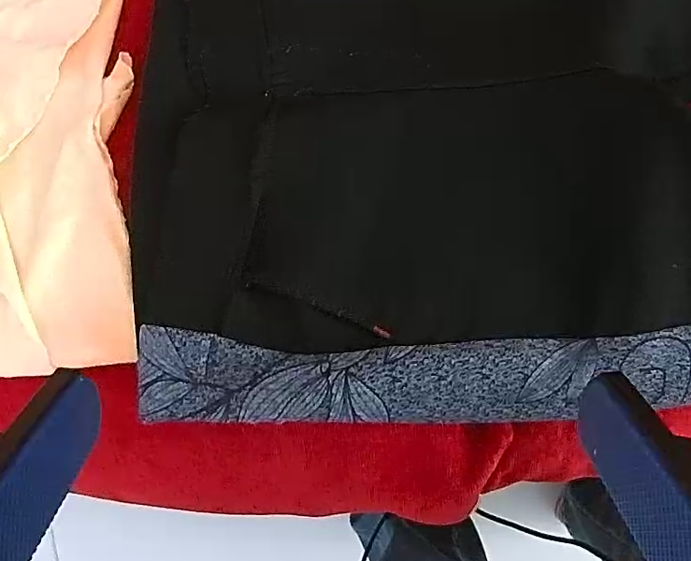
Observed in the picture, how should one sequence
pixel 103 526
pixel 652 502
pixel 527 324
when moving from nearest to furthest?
pixel 652 502
pixel 527 324
pixel 103 526

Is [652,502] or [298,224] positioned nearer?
[652,502]

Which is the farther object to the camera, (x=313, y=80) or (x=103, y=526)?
(x=103, y=526)

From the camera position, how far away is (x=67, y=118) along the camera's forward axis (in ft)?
1.07

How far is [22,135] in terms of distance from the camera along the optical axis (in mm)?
324

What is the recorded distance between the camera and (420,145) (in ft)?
0.98

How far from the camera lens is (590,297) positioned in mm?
290

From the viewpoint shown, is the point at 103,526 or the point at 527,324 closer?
the point at 527,324

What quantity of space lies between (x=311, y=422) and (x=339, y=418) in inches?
1.12

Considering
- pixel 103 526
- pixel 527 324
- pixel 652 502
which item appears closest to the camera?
pixel 652 502

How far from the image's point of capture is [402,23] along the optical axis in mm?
310

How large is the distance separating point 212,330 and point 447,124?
16.8cm

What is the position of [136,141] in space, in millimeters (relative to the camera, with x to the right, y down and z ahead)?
(-122, -79, 316)

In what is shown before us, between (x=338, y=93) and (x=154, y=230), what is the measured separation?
0.13 m

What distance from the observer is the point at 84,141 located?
32.3cm

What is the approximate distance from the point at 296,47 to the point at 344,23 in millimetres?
32

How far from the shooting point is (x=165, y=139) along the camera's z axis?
31.1 cm

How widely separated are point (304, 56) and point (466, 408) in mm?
216

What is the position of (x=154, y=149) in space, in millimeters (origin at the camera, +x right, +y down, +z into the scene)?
(-110, -74, 313)

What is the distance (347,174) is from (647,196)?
165 mm

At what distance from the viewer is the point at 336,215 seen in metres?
0.30

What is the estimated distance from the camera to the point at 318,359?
30.3 centimetres

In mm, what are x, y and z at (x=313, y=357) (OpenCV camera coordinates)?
(-17, 41, 304)
